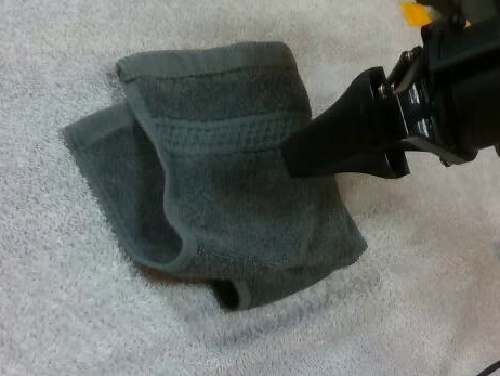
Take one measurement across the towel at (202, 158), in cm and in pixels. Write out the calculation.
Physical span ≈ 17.1 cm
Edges: (161, 51), (259, 304)
Apparent span = √((259 − 161)² + (304 − 51)²) = 271 px
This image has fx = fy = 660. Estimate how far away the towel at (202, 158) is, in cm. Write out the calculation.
Distance = focal length × physical span ÷ apparent span = 660 × 17.1 ÷ 271 = 41.6 cm
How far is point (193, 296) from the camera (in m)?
0.39
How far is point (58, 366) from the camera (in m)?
0.33
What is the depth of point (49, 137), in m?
0.37
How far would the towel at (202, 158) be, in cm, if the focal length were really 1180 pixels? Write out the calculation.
Distance = focal length × physical span ÷ apparent span = 1180 × 17.1 ÷ 271 = 74.5 cm
